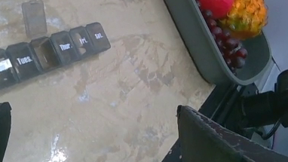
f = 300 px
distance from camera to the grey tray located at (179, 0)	52.3 centimetres
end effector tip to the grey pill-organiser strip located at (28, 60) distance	17.7 centimetres
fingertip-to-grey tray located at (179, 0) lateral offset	13.7 centimetres right
